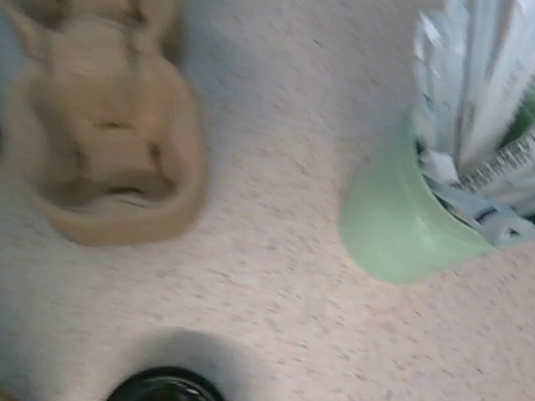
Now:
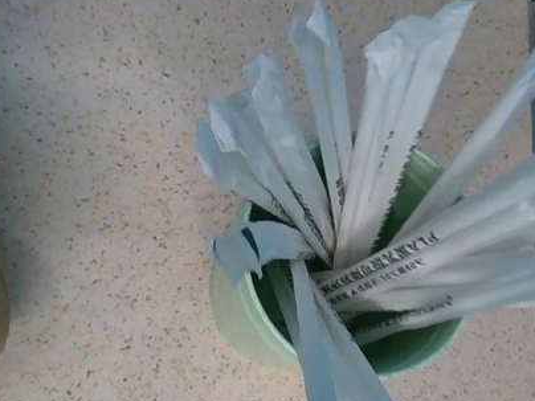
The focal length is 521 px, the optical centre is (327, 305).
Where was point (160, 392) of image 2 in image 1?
[294, 286]
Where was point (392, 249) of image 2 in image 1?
[507, 148]
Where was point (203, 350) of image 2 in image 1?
[329, 258]
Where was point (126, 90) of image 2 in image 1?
[288, 52]
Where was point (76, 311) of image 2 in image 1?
[236, 214]
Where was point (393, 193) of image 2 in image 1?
[512, 117]
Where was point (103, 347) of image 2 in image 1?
[254, 244]
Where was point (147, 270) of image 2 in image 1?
[292, 190]
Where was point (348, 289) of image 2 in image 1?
[470, 189]
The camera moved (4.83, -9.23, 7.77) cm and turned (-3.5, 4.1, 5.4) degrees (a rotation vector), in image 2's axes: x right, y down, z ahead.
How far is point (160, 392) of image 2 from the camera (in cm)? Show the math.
In image 1: (294, 286)
Lens distortion: small
Corrected for the turn = (294, 286) rotated by (3.5, -4.1, -5.4) degrees = (253, 259)
Shift in y = 259 - 392 = -133 px
Pixels from centre = 259 - 305 = -46 px
Depth = (focal length × move down - pixels from centre × move ahead) / shift = (521 × (-9.23) - (-46) × 7.77) / (-133) = (-4808.83 - (-357.42)) / (-133) = -4451.41 / (-133) = 33.5 cm
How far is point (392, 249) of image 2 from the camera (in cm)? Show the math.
In image 1: (507, 148)
Lens distortion: small
Corrected for the turn = (507, 148) rotated by (3.5, -4.1, -5.4) degrees = (453, 102)
Shift in y = 102 - 249 = -147 px
Pixels from centre = 102 - 305 = -203 px
Depth = (focal length × move down - pixels from centre × move ahead) / shift = (521 × (-9.23) - (-203) × 7.77) / (-147) = (-4808.83 - (-1577.31)) / (-147) = -3231.52 / (-147) = 22.0 cm
